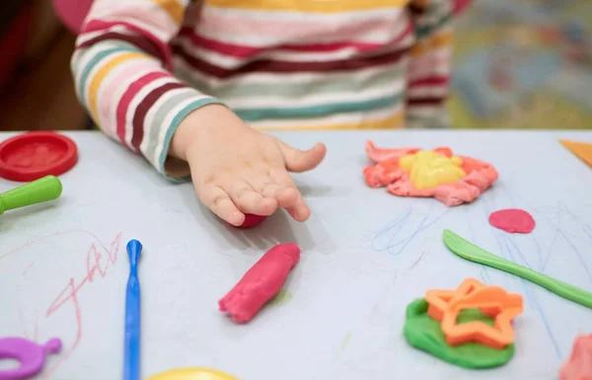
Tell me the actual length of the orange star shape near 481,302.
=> 4.6 cm
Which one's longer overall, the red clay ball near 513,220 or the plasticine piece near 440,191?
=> the plasticine piece
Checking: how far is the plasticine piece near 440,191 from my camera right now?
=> 56.4 cm
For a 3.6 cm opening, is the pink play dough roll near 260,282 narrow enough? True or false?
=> true
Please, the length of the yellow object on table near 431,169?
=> 4.2 cm
